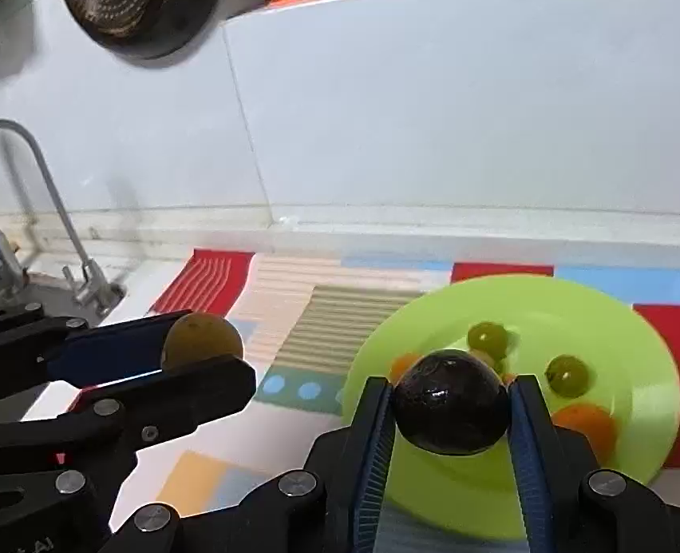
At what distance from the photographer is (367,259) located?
440 mm

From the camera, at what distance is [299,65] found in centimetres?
37.5

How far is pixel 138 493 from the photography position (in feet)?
1.000

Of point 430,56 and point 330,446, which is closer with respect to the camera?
point 330,446

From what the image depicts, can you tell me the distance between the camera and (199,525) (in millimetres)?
74

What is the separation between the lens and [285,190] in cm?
46.0

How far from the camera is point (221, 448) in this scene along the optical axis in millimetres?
325

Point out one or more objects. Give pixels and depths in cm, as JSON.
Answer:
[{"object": "dark plum", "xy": [452, 402], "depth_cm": 10.1}, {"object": "tap", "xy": [52, 191], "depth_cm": 46.0}]

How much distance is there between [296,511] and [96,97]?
1.804 feet

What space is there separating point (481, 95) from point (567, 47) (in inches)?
2.89

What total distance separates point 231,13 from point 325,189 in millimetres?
182

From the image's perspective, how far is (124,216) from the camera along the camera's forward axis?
22.78 inches

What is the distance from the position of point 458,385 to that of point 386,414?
0.055 feet

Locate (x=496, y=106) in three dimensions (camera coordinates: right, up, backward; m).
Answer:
(0.112, 0.126, -0.333)

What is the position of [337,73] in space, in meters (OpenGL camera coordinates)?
(-0.007, 0.159, -0.367)

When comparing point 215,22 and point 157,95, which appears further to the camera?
point 157,95

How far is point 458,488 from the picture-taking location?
0.813 ft

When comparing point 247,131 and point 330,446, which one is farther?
point 247,131
